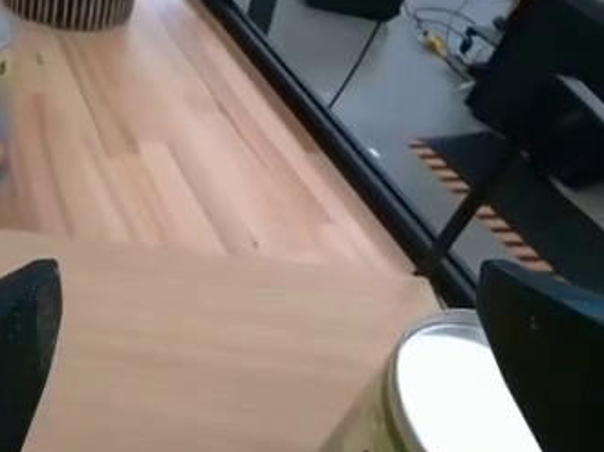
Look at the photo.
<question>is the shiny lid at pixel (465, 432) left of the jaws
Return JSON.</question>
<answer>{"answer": false}</answer>
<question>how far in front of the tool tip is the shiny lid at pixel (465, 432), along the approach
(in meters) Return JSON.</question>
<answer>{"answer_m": 0.017}</answer>
